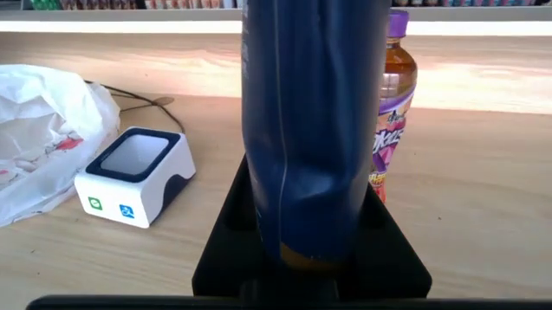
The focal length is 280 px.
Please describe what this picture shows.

A dark blue, glossy packaged item is in the foreground above a light wooden counter, with a white plastic bag, a small white device and a purple-capped bottle around it.

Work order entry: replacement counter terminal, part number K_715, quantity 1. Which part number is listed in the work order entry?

K_715

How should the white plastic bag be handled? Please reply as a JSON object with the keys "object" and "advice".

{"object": "white plastic bag", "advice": "Grip the gathered plastic gently and lift slowly, as it is thin and flexible and may tear or snag."}

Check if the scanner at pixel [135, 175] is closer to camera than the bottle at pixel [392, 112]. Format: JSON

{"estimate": false}

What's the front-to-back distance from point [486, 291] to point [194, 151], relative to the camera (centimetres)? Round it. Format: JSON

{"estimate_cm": 20}

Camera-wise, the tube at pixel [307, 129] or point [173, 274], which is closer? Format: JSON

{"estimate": "tube at pixel [307, 129]"}

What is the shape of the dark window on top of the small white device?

A rounded rectangle

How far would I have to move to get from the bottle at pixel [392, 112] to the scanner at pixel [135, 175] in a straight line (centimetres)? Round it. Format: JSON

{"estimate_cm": 27}

